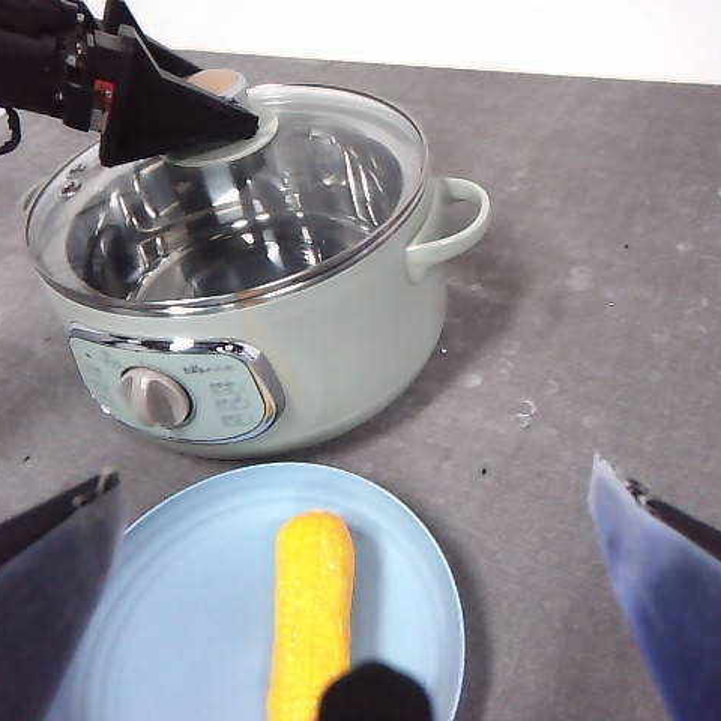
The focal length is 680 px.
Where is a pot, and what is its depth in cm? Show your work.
Position in the image: (319, 326)
Opposite edges: (71, 344), (484, 190)
Size in pixels = √((484 − 71)² + (344 − 190)²) = 441 px
Real size ≈ 24.3 cm
Distance = focal length × real size / size in pixels = 680 × 24.3 / 441 = 37.5 cm
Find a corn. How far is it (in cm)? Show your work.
Position in the image: (316, 552)
Opposite edges: (275, 614), (349, 619)
Size in pixels = √((349 − 275)² + (619 − 614)²) = 74 px
Real size ≈ 3.5 cm
Distance = focal length × real size / size in pixels = 680 × 3.5 / 74 = 32.2 cm
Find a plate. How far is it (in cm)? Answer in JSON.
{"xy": [176, 645], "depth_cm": 34.4}
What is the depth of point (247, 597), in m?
0.357
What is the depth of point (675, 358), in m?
0.434
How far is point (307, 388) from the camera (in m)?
0.366
